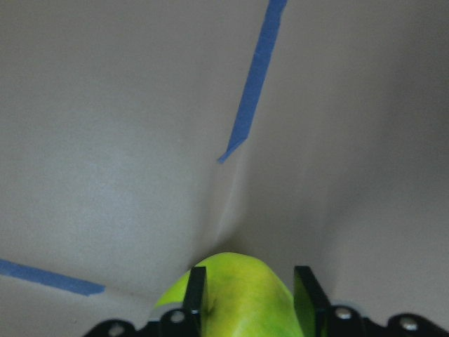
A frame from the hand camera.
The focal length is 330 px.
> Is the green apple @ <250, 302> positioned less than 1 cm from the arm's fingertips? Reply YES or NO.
NO.
